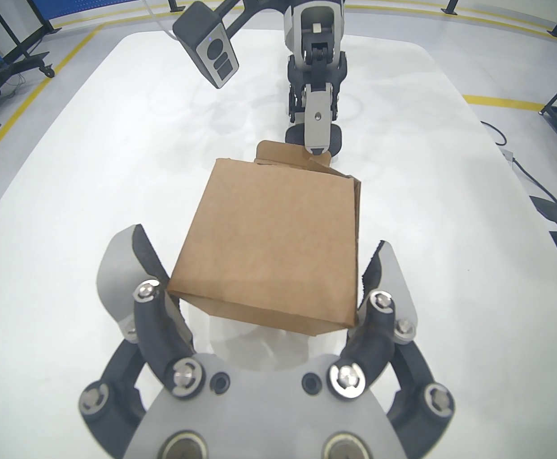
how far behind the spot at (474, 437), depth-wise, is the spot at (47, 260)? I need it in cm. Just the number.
4.3
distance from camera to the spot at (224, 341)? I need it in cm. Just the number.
15.0
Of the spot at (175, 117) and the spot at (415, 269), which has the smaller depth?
spot at (415, 269)
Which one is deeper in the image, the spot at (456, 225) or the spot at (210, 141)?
spot at (210, 141)
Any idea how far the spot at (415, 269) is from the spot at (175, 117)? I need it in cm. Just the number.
31.6
